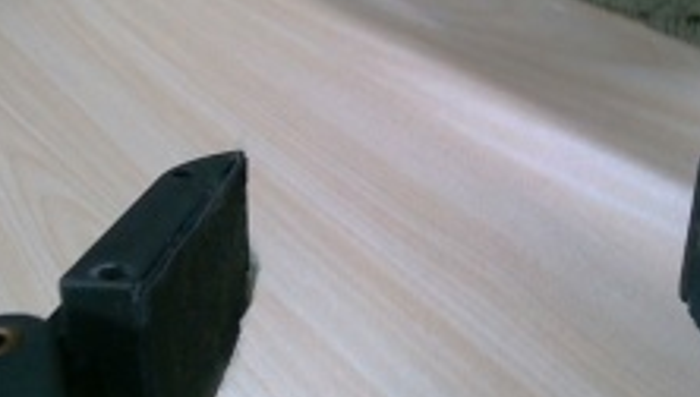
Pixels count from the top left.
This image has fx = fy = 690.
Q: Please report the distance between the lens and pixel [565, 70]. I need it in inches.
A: Pixel [565, 70] sits 8.5 in from the camera.
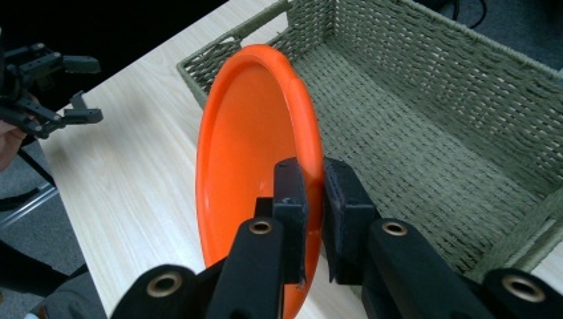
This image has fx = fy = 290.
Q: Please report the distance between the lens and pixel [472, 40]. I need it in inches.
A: Pixel [472, 40] sits 12.1 in from the camera.
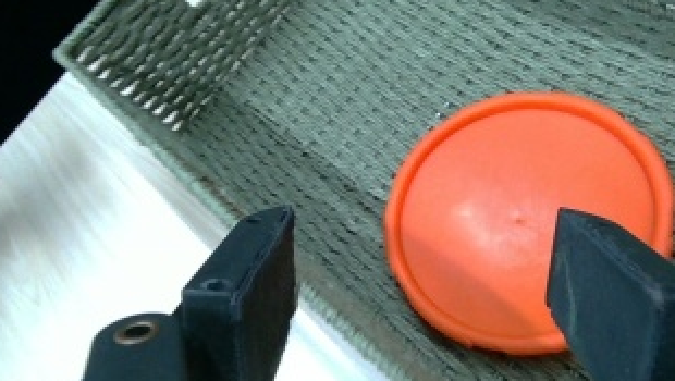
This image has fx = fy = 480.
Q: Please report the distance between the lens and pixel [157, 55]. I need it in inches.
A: Pixel [157, 55] sits 14.4 in from the camera.
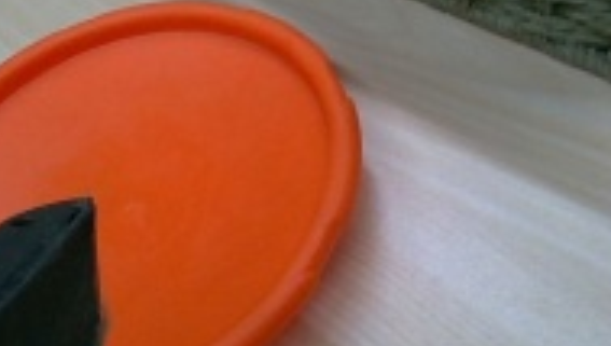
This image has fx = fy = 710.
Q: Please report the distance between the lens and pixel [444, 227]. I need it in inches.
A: Pixel [444, 227] sits 7.6 in from the camera.
